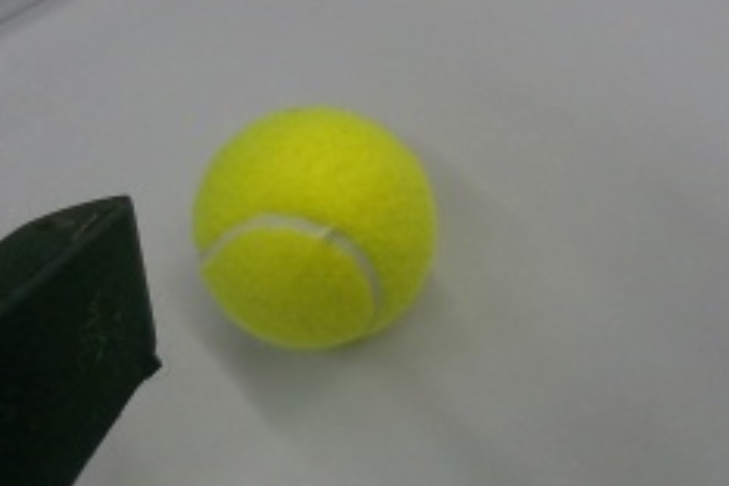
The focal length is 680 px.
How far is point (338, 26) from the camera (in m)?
0.28
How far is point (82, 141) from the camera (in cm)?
25.0
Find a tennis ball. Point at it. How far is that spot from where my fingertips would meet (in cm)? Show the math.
Where the fingertips would meet: at (488, 282), depth ~ 11.2 cm
Tennis ball: at (313, 207), depth ~ 16.0 cm
Ahead = object depth - fingertip depth = 16.0 - 11.2 = 4.8 cm
Right of the fingertips ~ -3.7 cm
Down from the fingertips ~ -1.4 cm
Straight-line distance = sqrt(ahead**2 + right**2 + down**2) = sqrt(4.8**2 + (-3.7)**2 + (-1.4)**2) = 6.2 cm
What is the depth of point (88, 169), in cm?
24.3
